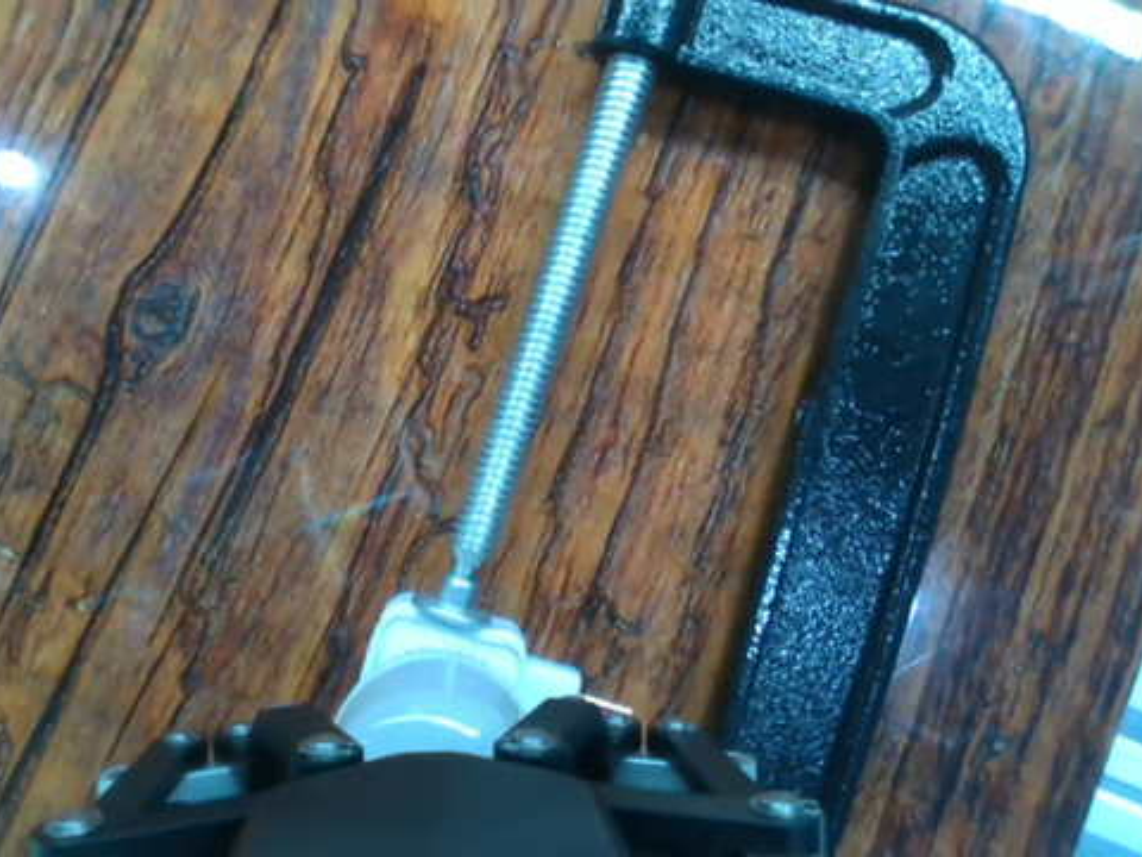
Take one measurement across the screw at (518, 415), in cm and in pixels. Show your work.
Actual size ≈ 17.2 cm
Opposite edges: (456, 608), (635, 58)
Size in the image = √((635 - 456)² + (608 - 58)²) = 578 px
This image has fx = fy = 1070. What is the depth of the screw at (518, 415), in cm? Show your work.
Distance = focal length · actual size / size in the image = 1070 · 17.2 / 578 = 31.8 cm
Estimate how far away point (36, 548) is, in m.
0.348
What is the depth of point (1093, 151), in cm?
33.0
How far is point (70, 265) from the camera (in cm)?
35.0
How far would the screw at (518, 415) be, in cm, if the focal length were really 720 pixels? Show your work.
Distance = focal length · actual size / size in the image = 720 · 17.2 / 578 = 21.4 cm
